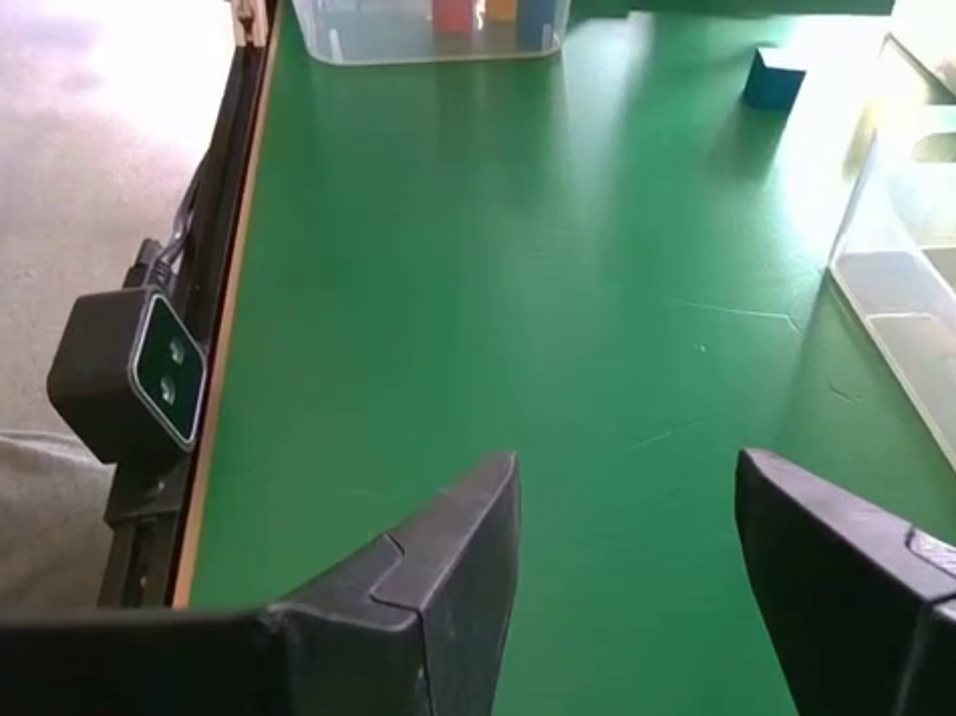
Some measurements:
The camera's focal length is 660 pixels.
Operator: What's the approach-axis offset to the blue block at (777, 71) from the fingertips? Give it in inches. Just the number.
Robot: 15.2
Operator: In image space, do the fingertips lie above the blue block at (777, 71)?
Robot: no
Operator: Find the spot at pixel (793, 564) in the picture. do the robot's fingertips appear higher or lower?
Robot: higher
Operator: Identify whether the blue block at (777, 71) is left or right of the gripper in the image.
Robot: right
